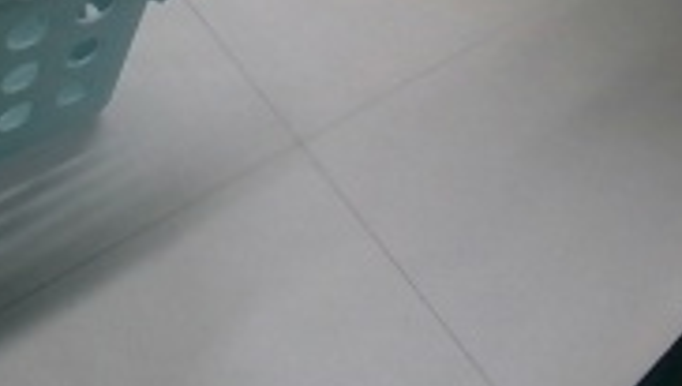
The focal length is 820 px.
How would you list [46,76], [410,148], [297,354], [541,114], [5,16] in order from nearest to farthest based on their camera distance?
[5,16], [46,76], [297,354], [410,148], [541,114]

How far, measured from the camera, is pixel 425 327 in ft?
0.698

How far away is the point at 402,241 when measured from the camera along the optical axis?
0.731 feet

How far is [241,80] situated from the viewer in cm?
22.7

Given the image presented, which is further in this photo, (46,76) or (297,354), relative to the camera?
(297,354)

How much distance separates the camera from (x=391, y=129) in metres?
0.240

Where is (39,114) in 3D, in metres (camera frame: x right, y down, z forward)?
(-0.068, -0.018, 0.178)

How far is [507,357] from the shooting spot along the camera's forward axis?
8.58 inches

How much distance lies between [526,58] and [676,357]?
10.7 centimetres

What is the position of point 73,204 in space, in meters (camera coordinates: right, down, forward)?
(-0.064, 0.003, 0.190)

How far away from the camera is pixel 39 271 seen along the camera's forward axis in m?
0.179

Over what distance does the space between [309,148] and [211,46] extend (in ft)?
0.132

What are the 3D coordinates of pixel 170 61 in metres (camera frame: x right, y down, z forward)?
(-0.047, -0.036, 0.221)

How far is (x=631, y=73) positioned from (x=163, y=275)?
0.625ft

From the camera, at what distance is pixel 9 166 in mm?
188

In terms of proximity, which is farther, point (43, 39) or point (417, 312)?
point (417, 312)

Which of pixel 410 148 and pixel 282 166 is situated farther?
pixel 410 148

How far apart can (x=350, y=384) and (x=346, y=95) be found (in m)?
0.086

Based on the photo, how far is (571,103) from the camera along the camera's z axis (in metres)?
0.276

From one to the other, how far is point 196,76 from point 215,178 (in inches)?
1.26

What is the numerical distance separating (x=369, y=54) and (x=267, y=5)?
0.034 m

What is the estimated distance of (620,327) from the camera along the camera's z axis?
0.781ft

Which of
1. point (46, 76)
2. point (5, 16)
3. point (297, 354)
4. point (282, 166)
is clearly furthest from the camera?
point (282, 166)
